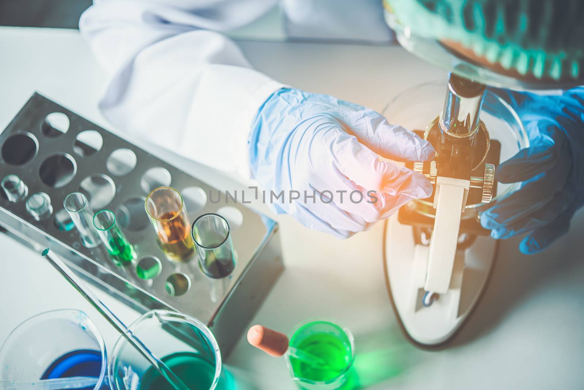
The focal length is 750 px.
camera to the test tube with amber liquid at pixel 171,222 distance pls
A: 29.5 cm B: 57.4 cm
B
I need to know which of the spot at pixel 135,118 and the blue latex glove at pixel 334,161 is farther from the camera.
A: the blue latex glove at pixel 334,161 B: the spot at pixel 135,118
B
Camera distance of the round glass dish at pixel 432,106?
A: 63.2 cm B: 108.2 cm C: 316.6 cm D: 185.1 cm
A
How far away does the test tube with green liquid at pixel 114,237 sit from the point where this was shot?
A: 58.7 cm B: 110.8 cm
A
If I'm looking through this camera, how far away is the microscope eyepiece tube at pixel 461,109?
A: 26.8 cm B: 50.3 cm
B
Could you tell me how far apart the test tube with green liquid at pixel 114,237 and the microscope eyepiece tube at pixel 461,109 really are?
A: 28.1 cm B: 18.5 cm
A
